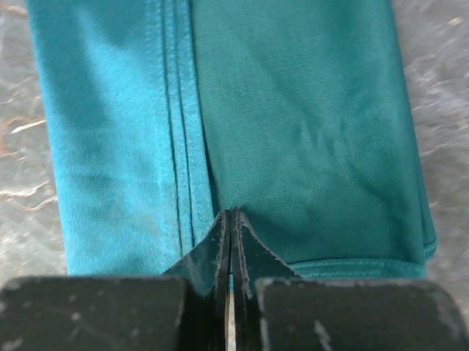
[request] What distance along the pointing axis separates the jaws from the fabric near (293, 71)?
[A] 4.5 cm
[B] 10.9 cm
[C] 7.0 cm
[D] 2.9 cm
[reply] A
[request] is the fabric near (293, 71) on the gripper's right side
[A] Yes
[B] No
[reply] A
